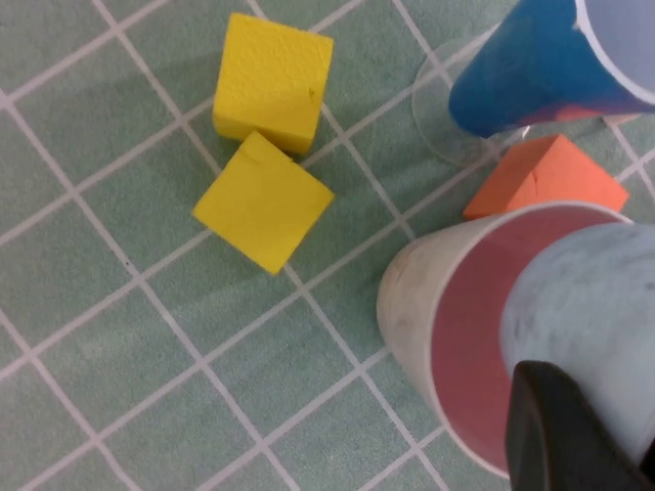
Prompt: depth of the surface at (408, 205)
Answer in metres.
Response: 0.260 m.

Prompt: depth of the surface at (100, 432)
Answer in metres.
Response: 0.238 m.

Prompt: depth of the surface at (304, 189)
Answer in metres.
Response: 0.217 m.

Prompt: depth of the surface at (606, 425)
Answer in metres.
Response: 0.092 m.

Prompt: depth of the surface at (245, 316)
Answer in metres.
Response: 0.248 m.

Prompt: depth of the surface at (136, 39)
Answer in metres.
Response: 0.246 m.

